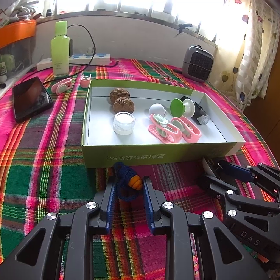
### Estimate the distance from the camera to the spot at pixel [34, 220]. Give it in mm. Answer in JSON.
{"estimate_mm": 76}

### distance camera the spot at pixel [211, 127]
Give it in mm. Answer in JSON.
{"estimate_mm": 234}

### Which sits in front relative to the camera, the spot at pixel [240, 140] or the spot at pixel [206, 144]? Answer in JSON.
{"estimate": "spot at pixel [206, 144]"}

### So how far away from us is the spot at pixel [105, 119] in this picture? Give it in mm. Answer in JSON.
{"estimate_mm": 182}

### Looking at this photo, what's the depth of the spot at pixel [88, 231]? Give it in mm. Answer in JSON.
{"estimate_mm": 53}

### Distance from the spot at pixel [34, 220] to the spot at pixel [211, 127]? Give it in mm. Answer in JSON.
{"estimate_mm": 303}

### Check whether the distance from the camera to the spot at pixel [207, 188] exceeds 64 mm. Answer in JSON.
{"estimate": true}

